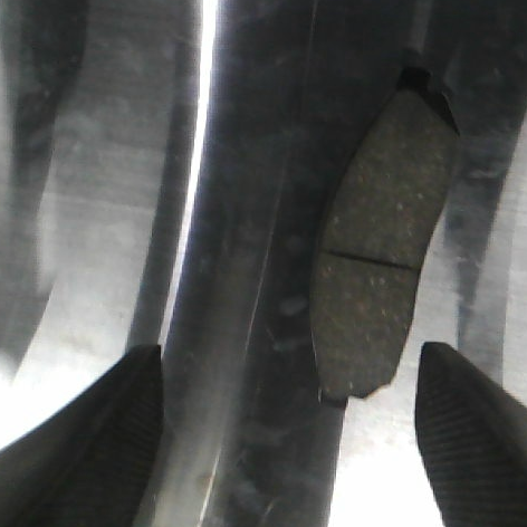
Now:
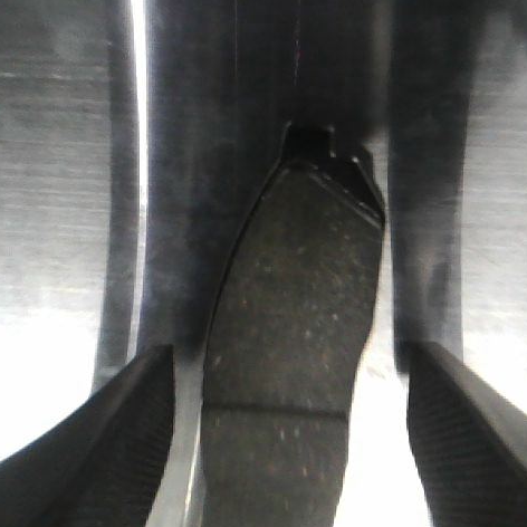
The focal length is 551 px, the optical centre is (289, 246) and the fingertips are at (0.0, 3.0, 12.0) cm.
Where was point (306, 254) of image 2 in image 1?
[406, 148]
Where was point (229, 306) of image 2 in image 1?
[350, 181]
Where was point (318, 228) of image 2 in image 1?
[417, 130]
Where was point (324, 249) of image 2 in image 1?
[419, 146]
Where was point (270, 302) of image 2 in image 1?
[377, 180]
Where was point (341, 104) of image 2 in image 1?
[438, 57]
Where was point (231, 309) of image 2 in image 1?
[351, 183]
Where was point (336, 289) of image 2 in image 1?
[423, 175]
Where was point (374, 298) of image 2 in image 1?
[447, 184]
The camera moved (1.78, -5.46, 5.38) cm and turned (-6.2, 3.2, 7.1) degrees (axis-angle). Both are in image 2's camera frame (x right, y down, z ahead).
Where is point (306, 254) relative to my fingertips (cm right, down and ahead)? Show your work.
Same point in image 1: (406, 148)
Lens distortion: small
Without the rotation = (406, 148) rotated by (6.2, -3.2, -7.1) degrees = (360, 74)
Shift in y = 74 - 254 = -180 px
Pixels from centre = 74 - 246 = -172 px
Depth = (focal length * move down - pixels from centre * move ahead) / shift = (551 * (-5.46) - (-172) * 5.38) / (-180) = (-3008.46 - (-925.36)) / (-180) = -2083.1 / (-180) = 11.6 cm
Right of the camera = (x - centre x) * depth / focal length = (306 - 289) * 11.6 / 551 = 0.4 cm
Down from the camera = (y - centre y) * depth / focal length = (254 - 246) * 11.6 / 551 = 0.2 cm
From the fingertips = (right, down, depth) - fingertips = (0.4, 0.2, 11.6) - (0.0, 3.0, 12.0) = (0.4, -2.8, -0.4) cm
If I closed now, would that point be between the fingertips? no
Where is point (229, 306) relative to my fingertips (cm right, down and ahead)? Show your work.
Same point in image 1: (350, 181)
Lens distortion: small
Without the rotation = (350, 181) rotated by (6.2, -3.2, -7.1) degrees = (308, 115)
Shift in y = 115 - 306 = -191 px
Pixels from centre = 115 - 246 = -131 px
Depth = (focal length * move down - pixels from centre * move ahead) / shift = (551 * (-5.46) - (-131) * 5.38) / (-191) = (-3008.46 - (-704.78)) / (-191) = -2303.68 / (-191) = 12.1 cm
Right of the camera = (x - centre x) * depth / focal length = (229 - 289) * 12.1 / 551 = -1.3 cm
Down from the camera = (y - centre y) * depth / focal length = (306 - 246) * 12.1 / 551 = 1.3 cm
From the fingertips = (right, down, depth) - fingertips = (-1.3, 1.3, 12.1) - (0.0, 3.0, 12.0) = (-1.3, -1.7, 0.1) cm
If I closed now, would that point be between the fingertips? maybe
